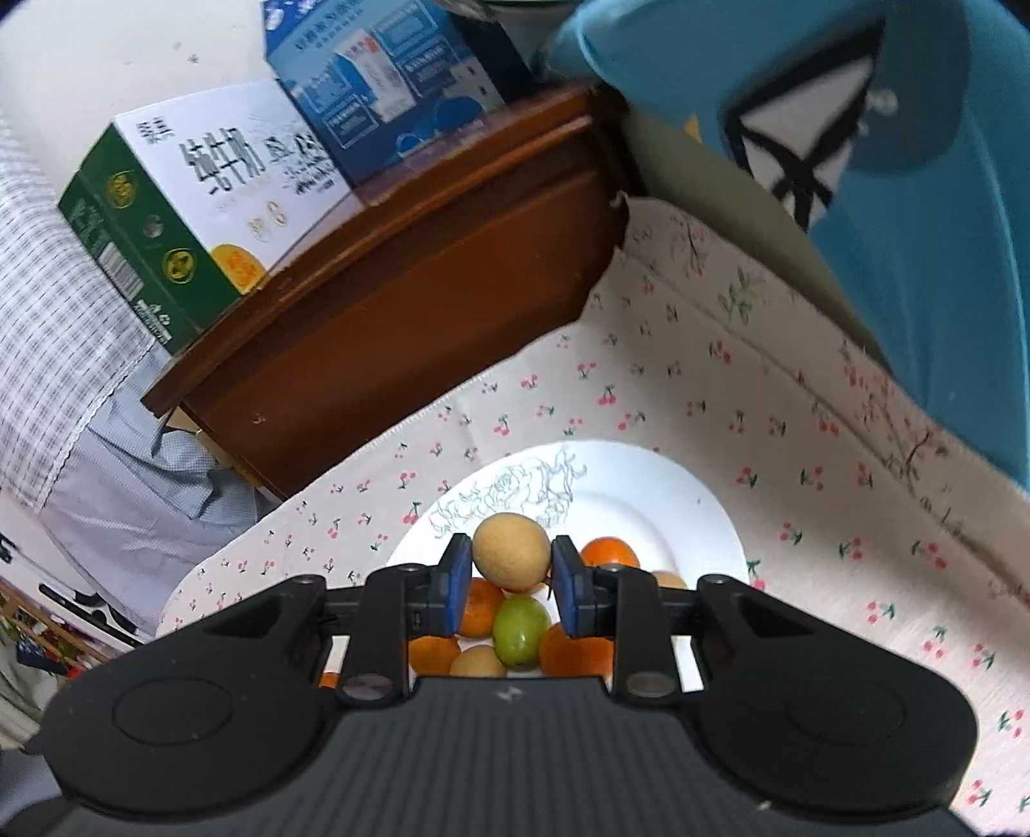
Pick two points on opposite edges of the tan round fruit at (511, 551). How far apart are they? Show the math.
Physical span ~ 2.5 cm
Edges: (511, 512), (511, 591)
Span in the image = 591 - 512 = 79 px
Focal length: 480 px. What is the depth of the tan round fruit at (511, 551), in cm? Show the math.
Distance from the camera = focal length * physical span / span in the image = 480 * 2.5 / 79 = 15.2 cm
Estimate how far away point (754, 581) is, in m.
0.187
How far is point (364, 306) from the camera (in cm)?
36.2
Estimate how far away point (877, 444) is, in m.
0.152
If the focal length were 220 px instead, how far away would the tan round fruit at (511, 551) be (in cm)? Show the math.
Distance from the camera = focal length * physical span / span in the image = 220 * 2.5 / 79 = 7.0 cm
